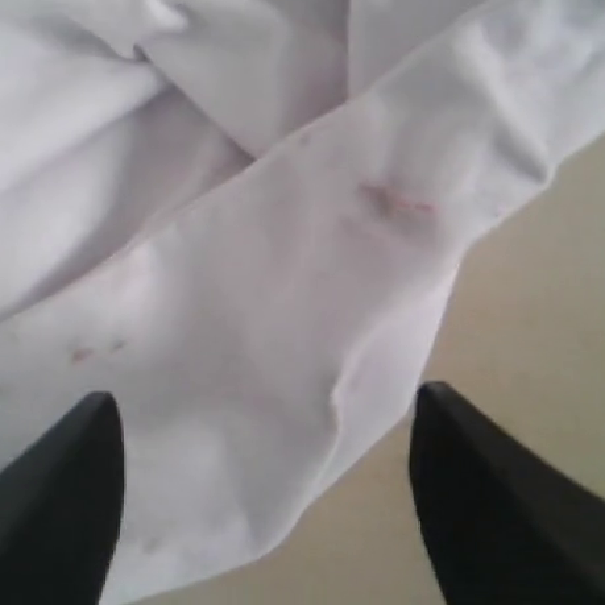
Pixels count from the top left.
the cloth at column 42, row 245 horizontal side vs hand: Left.
camera range to the cloth: 0.17 m.
